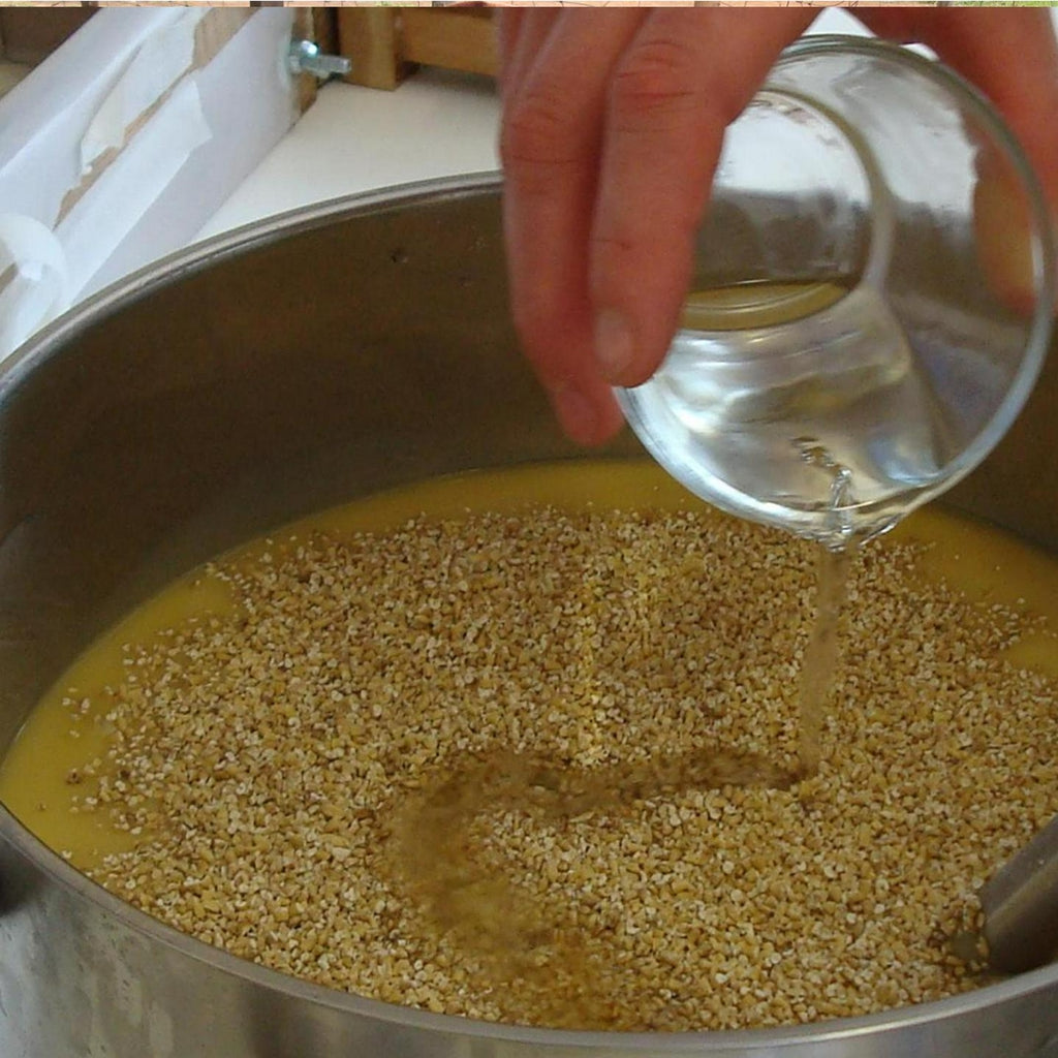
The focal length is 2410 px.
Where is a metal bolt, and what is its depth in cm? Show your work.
Pixel: (315, 60)
Edge pixels: (287, 53), (350, 69)
Size in pixels = √((350 − 287)² + (69 − 53)²) = 65 px
True size ≈ 4.0 cm
Depth = focal length × true size ÷ size in pixels = 2410 × 4.0 ÷ 65 = 148.3 cm
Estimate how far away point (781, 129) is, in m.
1.08
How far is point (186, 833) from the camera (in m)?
1.18
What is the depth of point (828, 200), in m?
1.11
